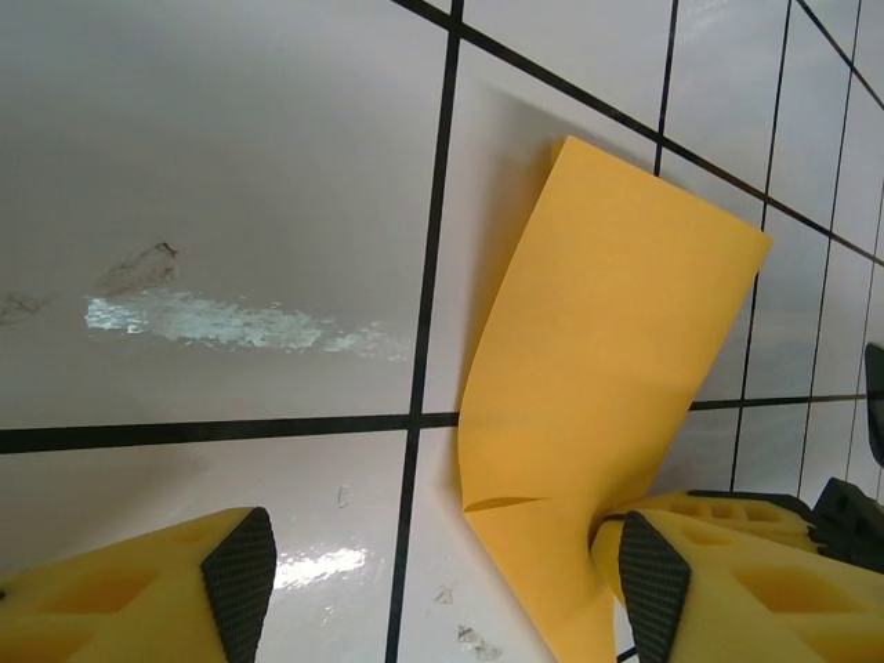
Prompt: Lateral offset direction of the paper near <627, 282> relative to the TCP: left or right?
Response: right

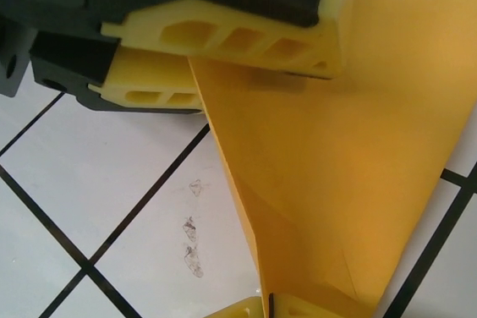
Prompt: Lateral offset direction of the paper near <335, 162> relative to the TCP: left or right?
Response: right

